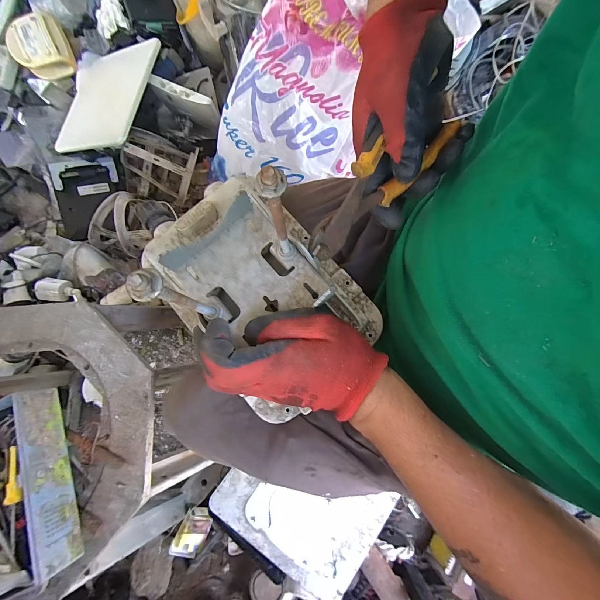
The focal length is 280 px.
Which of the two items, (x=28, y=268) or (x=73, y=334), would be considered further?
(x=28, y=268)

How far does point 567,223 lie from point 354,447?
25.7 cm

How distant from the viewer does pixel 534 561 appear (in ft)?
0.60

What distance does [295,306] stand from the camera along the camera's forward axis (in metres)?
0.25

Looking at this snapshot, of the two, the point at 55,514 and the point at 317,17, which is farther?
the point at 317,17

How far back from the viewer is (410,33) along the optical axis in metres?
0.19

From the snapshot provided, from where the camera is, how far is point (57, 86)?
801mm

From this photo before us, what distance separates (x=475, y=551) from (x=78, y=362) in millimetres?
512

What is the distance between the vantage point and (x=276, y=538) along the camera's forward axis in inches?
21.42

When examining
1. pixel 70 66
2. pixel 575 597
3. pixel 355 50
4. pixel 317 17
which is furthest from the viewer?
pixel 70 66

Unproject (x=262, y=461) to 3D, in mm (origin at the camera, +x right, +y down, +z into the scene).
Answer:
(-40, 172, 300)

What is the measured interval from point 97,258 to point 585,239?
0.93m

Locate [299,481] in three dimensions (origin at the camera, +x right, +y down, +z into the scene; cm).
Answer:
(-0.1, 19.7, 30.8)

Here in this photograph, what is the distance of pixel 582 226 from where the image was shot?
0.17 m

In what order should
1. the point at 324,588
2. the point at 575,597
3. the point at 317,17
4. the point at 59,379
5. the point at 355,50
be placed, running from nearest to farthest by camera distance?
1. the point at 575,597
2. the point at 317,17
3. the point at 355,50
4. the point at 324,588
5. the point at 59,379

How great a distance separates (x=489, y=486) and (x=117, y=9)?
1277 millimetres

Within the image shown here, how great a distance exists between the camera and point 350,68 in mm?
442

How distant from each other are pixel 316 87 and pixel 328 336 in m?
0.48

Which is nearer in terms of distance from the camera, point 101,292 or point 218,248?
point 218,248

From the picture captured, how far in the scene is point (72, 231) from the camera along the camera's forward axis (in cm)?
76.5

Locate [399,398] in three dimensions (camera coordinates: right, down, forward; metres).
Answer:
(0.078, 0.077, 0.220)

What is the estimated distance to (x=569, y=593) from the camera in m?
0.17

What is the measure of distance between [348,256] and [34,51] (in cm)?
104.4
